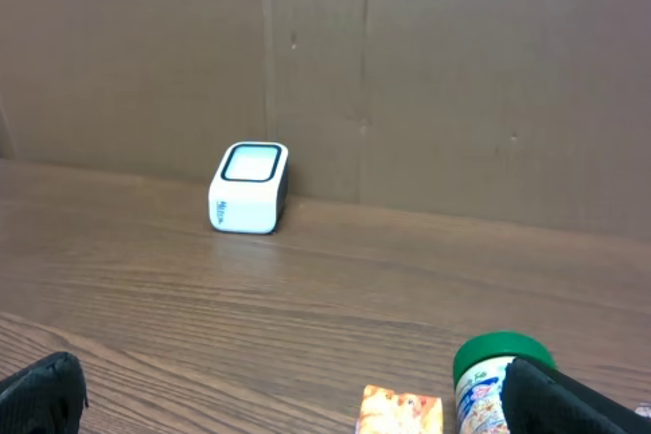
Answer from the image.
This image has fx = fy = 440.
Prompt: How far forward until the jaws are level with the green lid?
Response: Approx. 5.8 in.

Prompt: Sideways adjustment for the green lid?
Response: 5.0 in to the right, approximately.

